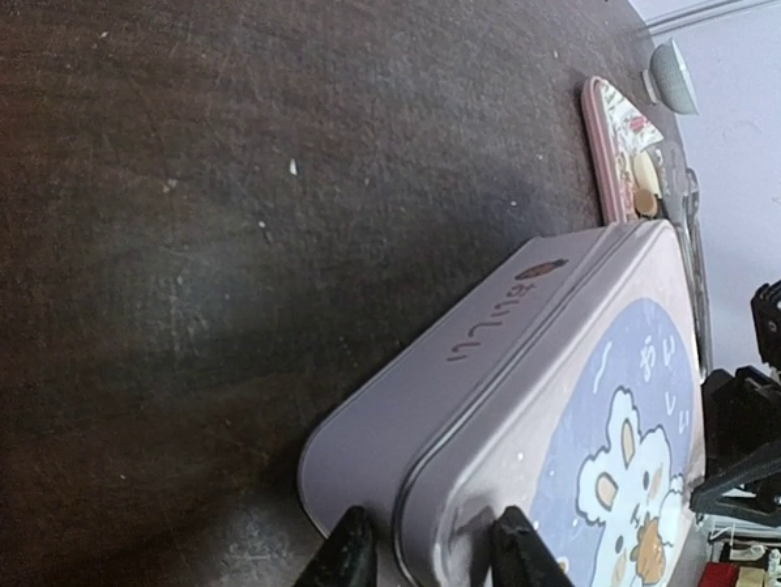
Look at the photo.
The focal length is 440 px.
[request] Does the gripper lie to the right of the lid seen at <581, 436> in the frame?
[reply] no
[request] In a straight line, is the pink floral tray seen at <619, 130> within 200 millimetres of where the gripper's fingertips are?
[reply] no
[request] To land on the lid seen at <581, 436>, should the pink floral tray seen at <619, 130> move up or down on screen?
[reply] down
[request] Tell me: is the pink floral tray seen at <619, 130> closer to or farther from the camera than the lid seen at <581, 436>?
[reply] farther
